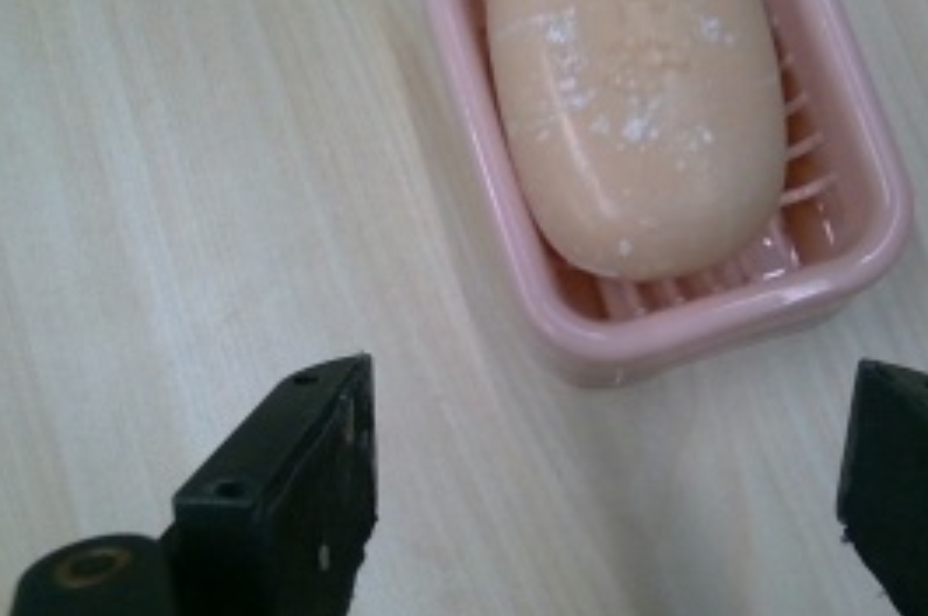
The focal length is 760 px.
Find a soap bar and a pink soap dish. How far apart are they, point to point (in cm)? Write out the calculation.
Soap bar: at (632, 40), depth ≈ 15.1 cm
Pink soap dish: at (614, 327), depth ≈ 15.4 cm
Gap in the image plane ≈ 5.7 cm
Depth gap = 15.4 - 15.1 = 0.3 cm
Distance = √(gap in the image plane² + depth gap²) = √(5.7² + 0.3²) = 5.7 cm
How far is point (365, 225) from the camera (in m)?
0.193
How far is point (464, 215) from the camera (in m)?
0.192
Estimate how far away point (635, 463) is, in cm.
18.2
